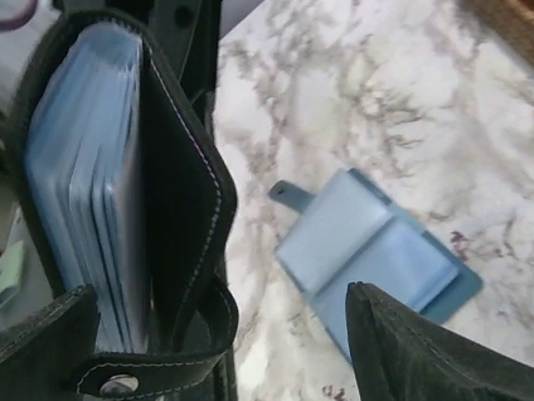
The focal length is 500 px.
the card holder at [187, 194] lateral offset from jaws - 1.0 centimeters left
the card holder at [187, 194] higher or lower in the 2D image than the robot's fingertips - higher
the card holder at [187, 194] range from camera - 13.2 centimeters
